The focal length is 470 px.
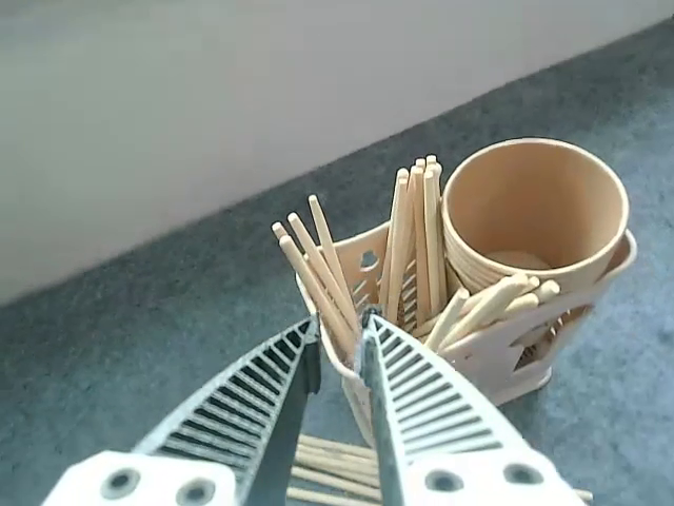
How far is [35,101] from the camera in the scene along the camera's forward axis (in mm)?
338

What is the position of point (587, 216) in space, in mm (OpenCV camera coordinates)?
(118, -16, 225)

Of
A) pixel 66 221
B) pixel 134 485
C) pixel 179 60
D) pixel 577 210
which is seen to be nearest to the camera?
pixel 134 485

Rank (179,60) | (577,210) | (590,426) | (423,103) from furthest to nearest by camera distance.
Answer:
(423,103) > (179,60) > (590,426) > (577,210)

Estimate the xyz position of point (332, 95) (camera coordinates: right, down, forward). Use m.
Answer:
(-0.004, -0.146, 0.446)

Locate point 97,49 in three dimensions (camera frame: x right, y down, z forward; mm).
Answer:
(-166, -140, 331)

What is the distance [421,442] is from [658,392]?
0.319 m

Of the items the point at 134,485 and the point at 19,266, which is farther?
the point at 19,266

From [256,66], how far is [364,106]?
0.123m

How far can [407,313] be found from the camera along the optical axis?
27.8cm

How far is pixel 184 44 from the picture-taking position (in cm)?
35.5

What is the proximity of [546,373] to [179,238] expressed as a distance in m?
0.348

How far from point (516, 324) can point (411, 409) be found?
0.136 meters

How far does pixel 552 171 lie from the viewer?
23.0cm

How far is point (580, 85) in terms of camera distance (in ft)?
1.695

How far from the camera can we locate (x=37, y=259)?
43.6 cm

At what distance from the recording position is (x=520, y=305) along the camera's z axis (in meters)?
0.188

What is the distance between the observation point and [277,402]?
0.098 metres

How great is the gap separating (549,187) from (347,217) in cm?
24.1

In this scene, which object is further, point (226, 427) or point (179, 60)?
point (179, 60)

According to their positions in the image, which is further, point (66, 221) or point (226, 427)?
point (66, 221)

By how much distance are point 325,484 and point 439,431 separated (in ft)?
0.869

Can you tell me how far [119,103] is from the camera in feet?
1.201
